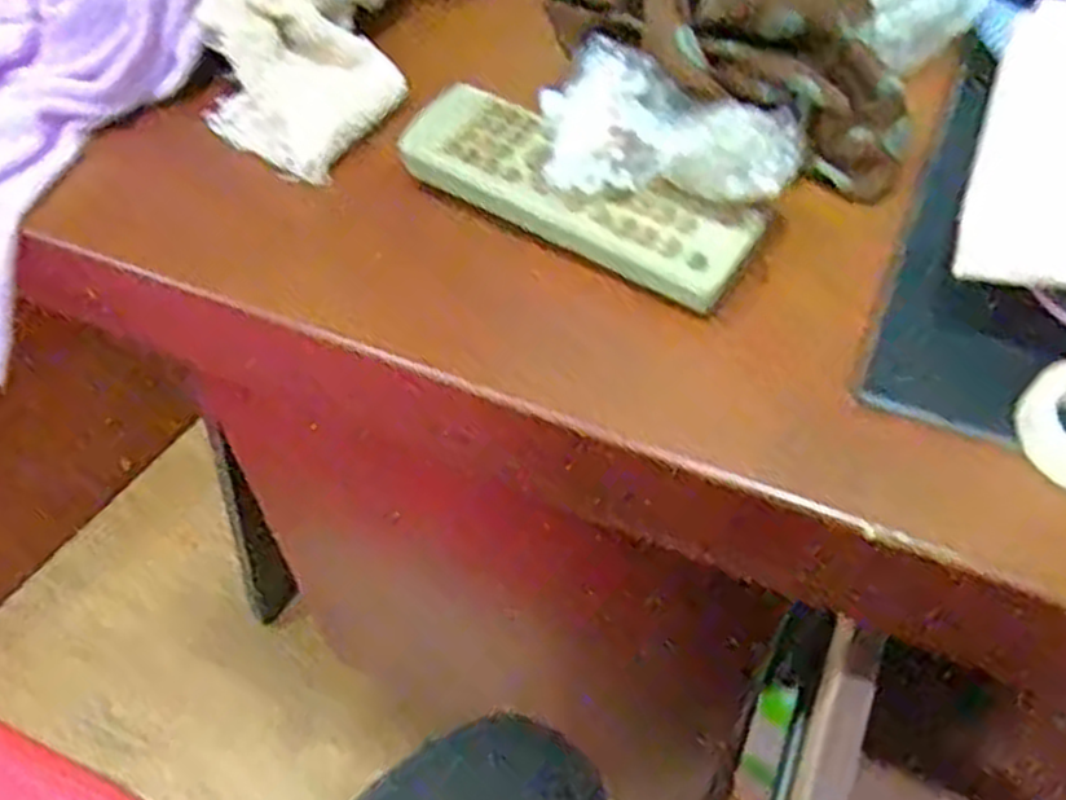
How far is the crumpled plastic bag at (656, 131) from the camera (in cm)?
32.1
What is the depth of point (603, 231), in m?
0.325
